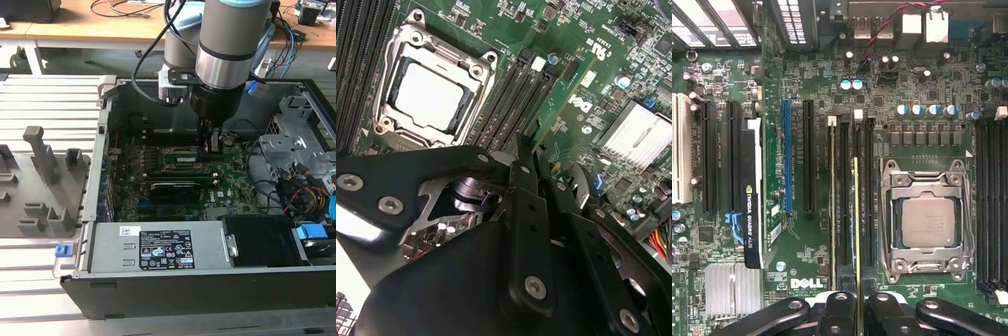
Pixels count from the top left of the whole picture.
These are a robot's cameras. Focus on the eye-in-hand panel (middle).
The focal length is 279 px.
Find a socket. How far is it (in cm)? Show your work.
Pixel: (431, 87)
Opposite edges: (385, 65), (479, 113)
Apparent span = √((479 - 385)² + (113 - 65)²) = 106 px
Actual span ≈ 7.6 cm
Distance from the camera = focal length · actual span / apparent span = 279 · 7.6 / 106 = 20.0 cm
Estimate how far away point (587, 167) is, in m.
0.243
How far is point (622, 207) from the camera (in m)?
0.263
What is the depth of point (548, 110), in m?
0.166
